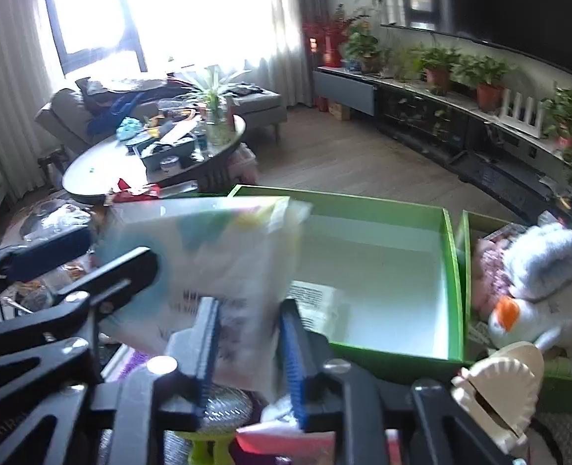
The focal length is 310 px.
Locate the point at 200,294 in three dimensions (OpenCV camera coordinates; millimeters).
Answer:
(-35, 26, 121)

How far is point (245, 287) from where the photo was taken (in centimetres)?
11.7

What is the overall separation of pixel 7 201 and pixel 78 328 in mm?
2673

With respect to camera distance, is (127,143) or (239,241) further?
(127,143)

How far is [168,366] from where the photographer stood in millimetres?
70

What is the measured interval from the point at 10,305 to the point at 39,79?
1.983 m

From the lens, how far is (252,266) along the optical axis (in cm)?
12.0

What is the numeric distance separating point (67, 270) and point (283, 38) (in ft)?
7.950

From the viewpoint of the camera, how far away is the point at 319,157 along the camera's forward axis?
1.781m

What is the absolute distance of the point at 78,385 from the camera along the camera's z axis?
0.189 feet

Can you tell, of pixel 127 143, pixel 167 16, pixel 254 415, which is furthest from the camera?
pixel 167 16

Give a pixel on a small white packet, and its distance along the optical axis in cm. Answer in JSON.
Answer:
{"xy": [314, 299], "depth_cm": 30.4}

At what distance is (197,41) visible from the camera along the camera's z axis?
201.2 centimetres

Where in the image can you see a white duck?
[544, 304]

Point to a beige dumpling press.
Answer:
[499, 386]

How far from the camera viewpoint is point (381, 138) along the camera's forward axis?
6.283 ft

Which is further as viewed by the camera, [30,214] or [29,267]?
[30,214]

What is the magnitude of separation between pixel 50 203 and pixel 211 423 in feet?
7.110

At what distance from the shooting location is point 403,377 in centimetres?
20.5

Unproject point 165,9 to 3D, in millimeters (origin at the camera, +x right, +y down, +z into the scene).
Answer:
(-878, -1745, 1751)
